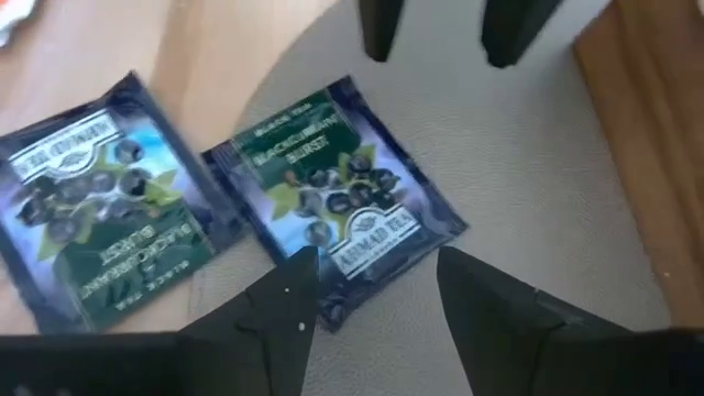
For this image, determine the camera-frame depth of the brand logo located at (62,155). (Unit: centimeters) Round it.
I'd say 12 centimeters.
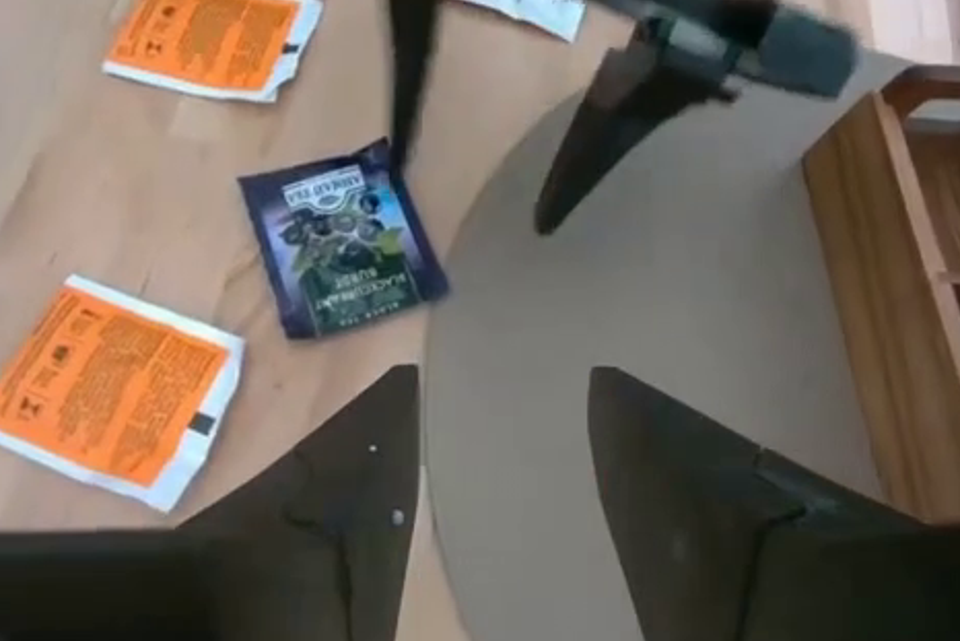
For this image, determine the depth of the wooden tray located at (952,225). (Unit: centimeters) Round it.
I'd say 30 centimeters.
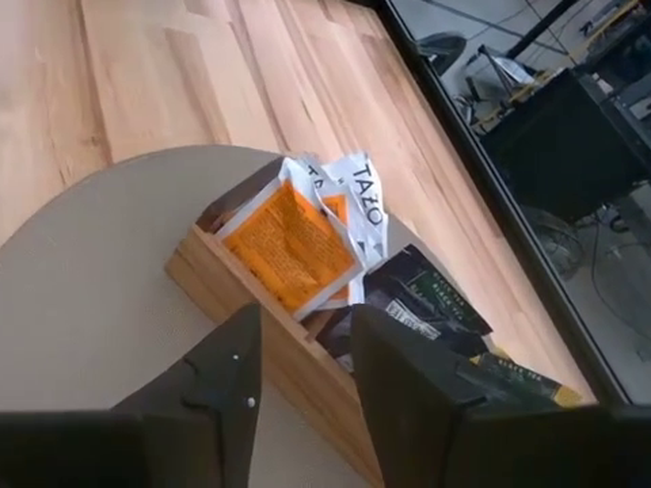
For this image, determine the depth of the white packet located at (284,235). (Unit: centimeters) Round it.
I'd say 23 centimeters.
